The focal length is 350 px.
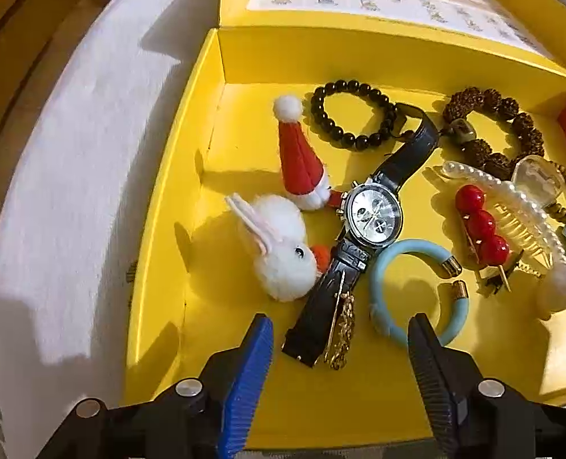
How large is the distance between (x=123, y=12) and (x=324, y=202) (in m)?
0.344

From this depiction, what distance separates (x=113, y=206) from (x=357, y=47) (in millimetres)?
208

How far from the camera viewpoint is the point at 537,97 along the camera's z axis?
24.8cm

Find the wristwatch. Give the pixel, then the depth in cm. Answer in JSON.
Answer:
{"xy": [373, 216], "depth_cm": 19.6}

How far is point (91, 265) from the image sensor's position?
0.665 ft

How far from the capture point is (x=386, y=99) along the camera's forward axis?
0.822ft

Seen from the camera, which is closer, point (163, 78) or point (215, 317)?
point (215, 317)

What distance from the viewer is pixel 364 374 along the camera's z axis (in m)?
0.172

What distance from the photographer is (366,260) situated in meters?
0.193

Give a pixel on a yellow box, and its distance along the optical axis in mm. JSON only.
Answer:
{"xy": [162, 262], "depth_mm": 166}

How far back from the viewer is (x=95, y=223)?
8.42 inches

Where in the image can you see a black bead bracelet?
(353, 122)

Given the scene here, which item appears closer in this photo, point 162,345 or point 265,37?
point 162,345

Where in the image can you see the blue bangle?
(413, 296)

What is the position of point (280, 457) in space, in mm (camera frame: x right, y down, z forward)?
(-6, 126, 167)

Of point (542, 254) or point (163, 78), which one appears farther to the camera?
point (163, 78)

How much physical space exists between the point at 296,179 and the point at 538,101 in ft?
0.837

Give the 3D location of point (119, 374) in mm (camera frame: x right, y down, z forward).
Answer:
(-98, 83, 178)

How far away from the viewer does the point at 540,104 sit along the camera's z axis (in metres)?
0.254

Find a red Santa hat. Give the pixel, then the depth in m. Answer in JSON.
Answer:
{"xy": [299, 159], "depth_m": 0.184}

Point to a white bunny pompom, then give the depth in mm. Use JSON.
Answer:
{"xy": [279, 247], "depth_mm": 157}

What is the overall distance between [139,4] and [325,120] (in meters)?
0.290

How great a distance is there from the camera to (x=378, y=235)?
7.65 inches
